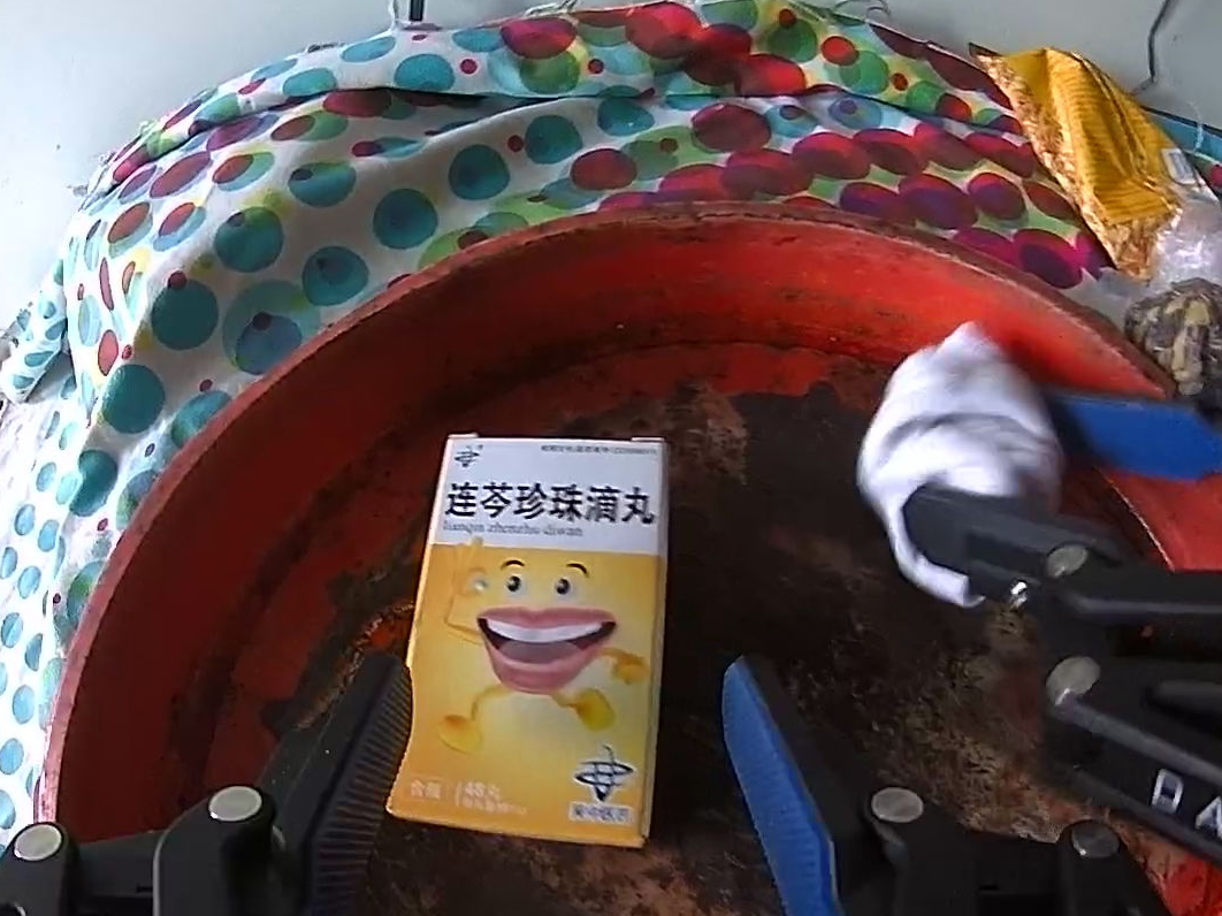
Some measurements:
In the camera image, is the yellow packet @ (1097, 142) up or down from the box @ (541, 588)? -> up
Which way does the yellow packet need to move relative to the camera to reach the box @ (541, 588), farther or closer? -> closer
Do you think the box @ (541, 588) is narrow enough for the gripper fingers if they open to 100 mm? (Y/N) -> Y
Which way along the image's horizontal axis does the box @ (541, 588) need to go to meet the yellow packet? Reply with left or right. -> right
